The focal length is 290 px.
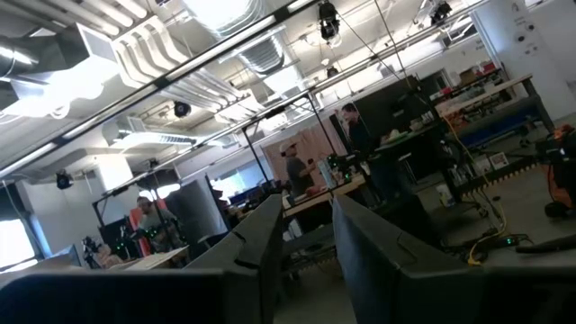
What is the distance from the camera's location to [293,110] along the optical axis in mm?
5257

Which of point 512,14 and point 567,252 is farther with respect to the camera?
point 512,14

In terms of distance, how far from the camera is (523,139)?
362.7cm

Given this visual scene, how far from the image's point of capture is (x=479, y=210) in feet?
9.611

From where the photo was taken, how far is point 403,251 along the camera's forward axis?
0.213 feet

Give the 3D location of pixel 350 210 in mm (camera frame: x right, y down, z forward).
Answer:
(20, 15, 91)

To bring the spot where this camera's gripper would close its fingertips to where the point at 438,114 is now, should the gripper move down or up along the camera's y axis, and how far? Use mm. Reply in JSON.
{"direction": "up", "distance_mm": 475}

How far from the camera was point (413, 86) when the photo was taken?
2893 mm

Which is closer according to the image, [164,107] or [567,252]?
[567,252]

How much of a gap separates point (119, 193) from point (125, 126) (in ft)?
5.212

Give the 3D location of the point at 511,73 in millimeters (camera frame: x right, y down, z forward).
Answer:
(3377, -1328, 4331)

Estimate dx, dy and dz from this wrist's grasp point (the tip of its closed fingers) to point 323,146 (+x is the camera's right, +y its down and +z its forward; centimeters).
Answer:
(40.0, -19.3, 313.9)

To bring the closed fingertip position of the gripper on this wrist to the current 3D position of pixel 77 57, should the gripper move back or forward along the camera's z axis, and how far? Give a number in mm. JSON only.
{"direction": "forward", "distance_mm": 2080}

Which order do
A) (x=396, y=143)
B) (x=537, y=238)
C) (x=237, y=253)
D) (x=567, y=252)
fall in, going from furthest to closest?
1. (x=396, y=143)
2. (x=537, y=238)
3. (x=567, y=252)
4. (x=237, y=253)

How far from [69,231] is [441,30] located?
272.25 inches

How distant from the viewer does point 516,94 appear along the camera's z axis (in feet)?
12.635

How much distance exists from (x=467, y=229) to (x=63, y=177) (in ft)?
18.998

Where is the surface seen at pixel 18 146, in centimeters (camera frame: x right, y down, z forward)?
(-334.0, -19.5, 360.3)

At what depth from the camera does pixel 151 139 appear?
463.9 cm

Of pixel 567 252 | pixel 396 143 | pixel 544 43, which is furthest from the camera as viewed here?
pixel 544 43

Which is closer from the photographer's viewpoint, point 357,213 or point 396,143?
point 357,213

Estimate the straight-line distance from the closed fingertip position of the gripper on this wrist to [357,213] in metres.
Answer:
0.024

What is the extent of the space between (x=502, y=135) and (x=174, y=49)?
398.5 centimetres

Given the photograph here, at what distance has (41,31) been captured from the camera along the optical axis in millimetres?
2203

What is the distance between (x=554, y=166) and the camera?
209.4 centimetres

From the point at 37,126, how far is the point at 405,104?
4252 millimetres

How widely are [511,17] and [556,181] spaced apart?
3.551 m
